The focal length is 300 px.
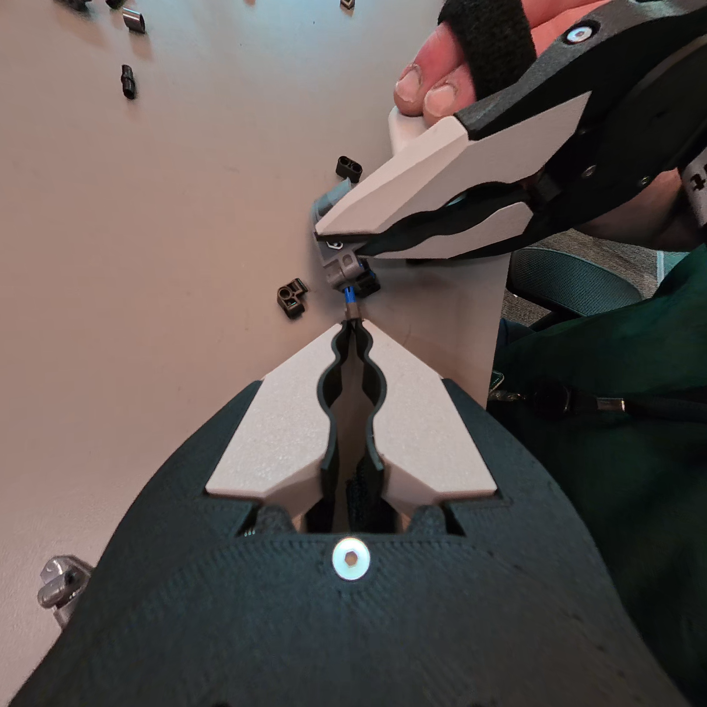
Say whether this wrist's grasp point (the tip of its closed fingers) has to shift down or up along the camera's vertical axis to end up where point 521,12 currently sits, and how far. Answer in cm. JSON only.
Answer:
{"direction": "up", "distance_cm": 9.8}

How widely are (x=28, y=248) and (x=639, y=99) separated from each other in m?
0.24

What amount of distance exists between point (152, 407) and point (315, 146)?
170 millimetres

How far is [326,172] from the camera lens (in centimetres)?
17.7

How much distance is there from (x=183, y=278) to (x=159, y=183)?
52 mm

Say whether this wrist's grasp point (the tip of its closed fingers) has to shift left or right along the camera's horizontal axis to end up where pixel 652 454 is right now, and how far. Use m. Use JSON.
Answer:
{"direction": "right", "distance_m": 0.182}

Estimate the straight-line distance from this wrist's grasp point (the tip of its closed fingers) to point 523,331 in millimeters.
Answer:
357

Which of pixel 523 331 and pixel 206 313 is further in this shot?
pixel 523 331

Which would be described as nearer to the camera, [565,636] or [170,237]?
[565,636]

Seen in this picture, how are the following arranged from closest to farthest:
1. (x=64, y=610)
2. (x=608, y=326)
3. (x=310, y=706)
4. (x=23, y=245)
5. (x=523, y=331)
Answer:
(x=310, y=706)
(x=64, y=610)
(x=23, y=245)
(x=608, y=326)
(x=523, y=331)

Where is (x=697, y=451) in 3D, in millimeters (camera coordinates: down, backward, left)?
(56, -169, -196)

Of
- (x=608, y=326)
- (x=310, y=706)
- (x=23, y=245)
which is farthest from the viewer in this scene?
(x=608, y=326)

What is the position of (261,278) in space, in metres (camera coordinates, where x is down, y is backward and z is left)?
(-0.038, -0.151, 0.047)

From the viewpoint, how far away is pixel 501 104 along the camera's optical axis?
96mm

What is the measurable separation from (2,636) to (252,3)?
1.108 ft

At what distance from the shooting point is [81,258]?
0.430ft

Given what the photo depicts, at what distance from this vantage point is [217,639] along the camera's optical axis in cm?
4.1

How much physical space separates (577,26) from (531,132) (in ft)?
0.09

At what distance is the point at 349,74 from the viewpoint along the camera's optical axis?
20.0cm

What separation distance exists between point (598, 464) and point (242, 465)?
0.23 meters

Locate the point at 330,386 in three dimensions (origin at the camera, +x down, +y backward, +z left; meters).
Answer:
(0.011, -0.101, 0.008)

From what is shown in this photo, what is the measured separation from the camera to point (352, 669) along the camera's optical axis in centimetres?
3.9

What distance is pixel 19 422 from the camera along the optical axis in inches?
4.42

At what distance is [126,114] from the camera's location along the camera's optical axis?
0.499ft

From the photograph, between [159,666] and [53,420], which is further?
[53,420]

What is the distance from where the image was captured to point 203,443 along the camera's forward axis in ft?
0.24

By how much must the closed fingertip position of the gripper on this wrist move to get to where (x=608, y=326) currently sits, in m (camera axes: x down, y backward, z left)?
(-0.008, -0.103, -0.219)
